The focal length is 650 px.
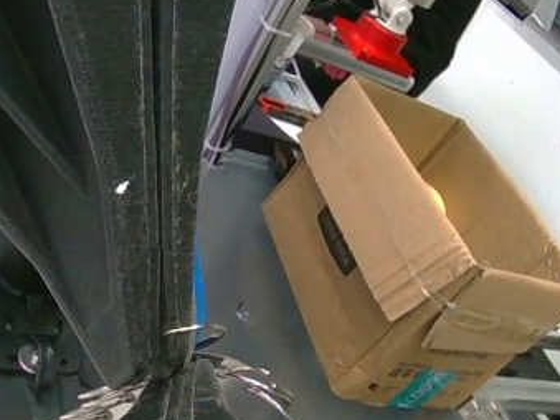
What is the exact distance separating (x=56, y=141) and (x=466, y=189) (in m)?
0.710

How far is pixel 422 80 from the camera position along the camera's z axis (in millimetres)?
1783

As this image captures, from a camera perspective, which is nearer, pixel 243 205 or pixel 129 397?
pixel 129 397

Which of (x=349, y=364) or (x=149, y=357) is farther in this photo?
(x=349, y=364)

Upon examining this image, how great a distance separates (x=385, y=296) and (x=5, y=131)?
18.24 inches

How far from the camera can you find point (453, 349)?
58.5 cm

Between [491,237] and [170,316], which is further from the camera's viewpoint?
[491,237]

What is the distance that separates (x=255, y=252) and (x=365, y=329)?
194mm

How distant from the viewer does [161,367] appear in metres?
0.114

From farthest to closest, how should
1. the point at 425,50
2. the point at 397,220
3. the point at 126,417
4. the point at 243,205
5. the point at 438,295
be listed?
the point at 425,50 → the point at 243,205 → the point at 397,220 → the point at 438,295 → the point at 126,417

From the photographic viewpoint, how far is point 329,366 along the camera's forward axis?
0.623 m

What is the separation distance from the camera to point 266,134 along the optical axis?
0.906 metres

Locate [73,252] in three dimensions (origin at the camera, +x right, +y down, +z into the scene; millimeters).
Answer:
(-38, 8, 116)

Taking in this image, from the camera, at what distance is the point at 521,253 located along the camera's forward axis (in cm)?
69.1

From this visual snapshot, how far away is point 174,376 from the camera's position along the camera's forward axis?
4.86 inches

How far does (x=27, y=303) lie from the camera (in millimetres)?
513

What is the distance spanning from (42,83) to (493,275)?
467mm

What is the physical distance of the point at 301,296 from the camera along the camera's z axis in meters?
0.683

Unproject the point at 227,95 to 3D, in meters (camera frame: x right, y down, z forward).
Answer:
(-0.067, -0.139, 0.814)

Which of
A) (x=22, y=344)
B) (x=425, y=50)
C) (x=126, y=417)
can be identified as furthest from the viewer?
(x=425, y=50)

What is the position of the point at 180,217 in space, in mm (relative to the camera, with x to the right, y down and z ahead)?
(-17, 1, 108)

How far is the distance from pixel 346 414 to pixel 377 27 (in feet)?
3.371
